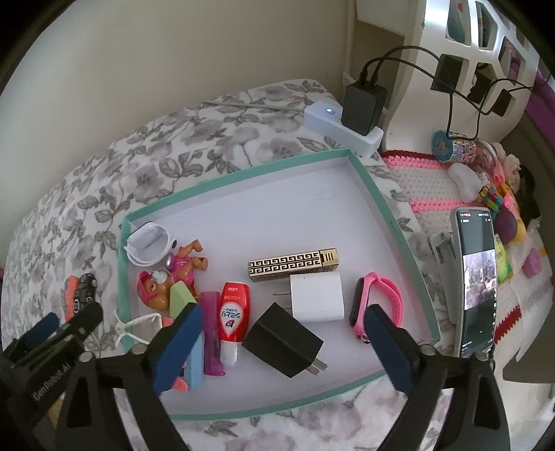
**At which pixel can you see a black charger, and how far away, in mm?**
[283, 340], 137 millimetres

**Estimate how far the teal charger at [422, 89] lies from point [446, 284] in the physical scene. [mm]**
I'd need a view that shows the teal charger, and this one doesn't.

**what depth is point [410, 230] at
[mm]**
214 millimetres

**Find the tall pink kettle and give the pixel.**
I don't see the tall pink kettle anywhere in the frame.

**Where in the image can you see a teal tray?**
[392, 222]

